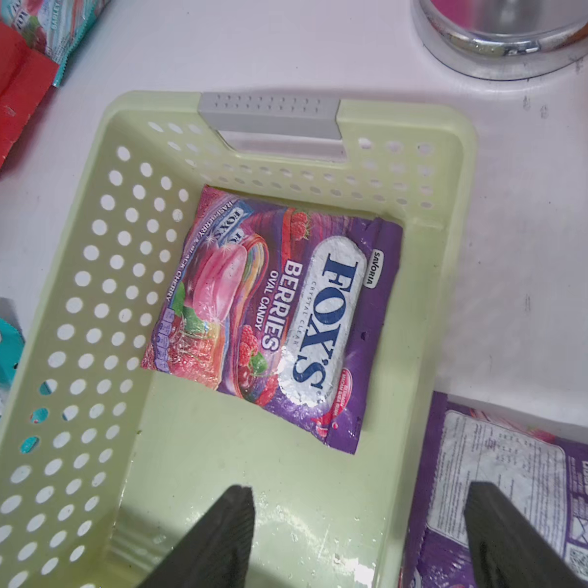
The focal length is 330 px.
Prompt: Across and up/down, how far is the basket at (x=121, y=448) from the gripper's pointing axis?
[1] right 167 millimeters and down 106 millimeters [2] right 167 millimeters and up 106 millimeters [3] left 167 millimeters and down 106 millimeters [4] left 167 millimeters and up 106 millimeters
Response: 3

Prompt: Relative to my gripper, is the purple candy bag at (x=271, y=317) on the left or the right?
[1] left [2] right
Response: 1

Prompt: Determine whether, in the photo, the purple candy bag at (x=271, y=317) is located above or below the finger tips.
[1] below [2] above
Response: 2

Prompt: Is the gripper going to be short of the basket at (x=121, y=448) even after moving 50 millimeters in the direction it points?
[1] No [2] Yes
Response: 2

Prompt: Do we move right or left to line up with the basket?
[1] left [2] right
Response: 1

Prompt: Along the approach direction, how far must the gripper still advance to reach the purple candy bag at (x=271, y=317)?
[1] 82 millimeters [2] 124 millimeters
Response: 2

